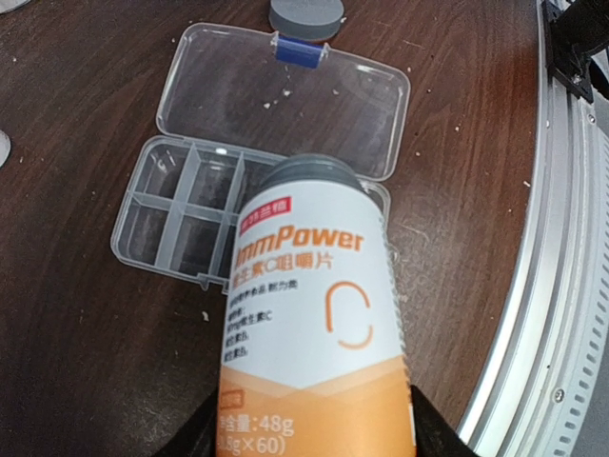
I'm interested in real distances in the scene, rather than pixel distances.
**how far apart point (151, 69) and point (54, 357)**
18 cm.

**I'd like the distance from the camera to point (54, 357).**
12 cm.

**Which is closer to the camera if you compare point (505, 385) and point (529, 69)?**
Point (505, 385).

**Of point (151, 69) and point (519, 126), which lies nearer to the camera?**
Point (151, 69).

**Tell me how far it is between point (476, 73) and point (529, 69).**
9 cm.

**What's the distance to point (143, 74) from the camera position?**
17 cm.

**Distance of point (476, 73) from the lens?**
21 cm.

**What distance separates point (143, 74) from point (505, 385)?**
30 cm.

